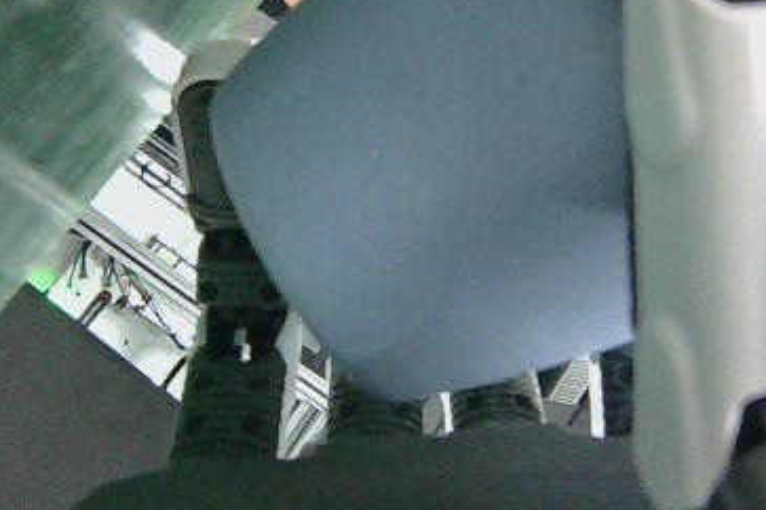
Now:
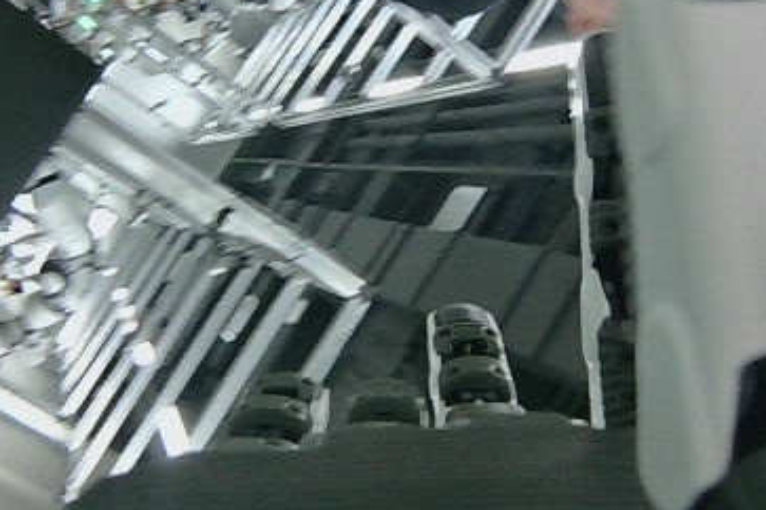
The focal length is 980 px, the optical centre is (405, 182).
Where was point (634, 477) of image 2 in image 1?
on the gripper
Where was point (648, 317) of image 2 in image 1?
on the gripper
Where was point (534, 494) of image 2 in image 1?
on the gripper
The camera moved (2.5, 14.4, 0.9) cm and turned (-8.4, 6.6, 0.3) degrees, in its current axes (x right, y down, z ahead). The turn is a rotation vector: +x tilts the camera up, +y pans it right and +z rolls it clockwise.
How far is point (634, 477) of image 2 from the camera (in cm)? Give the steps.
Same point in image 1: it moves with the camera, so can't triangulate
Depth ≈ 10.6 cm
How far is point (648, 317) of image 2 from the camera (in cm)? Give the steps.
Same point in image 1: it moves with the camera, so can't triangulate
Depth ≈ 10.6 cm
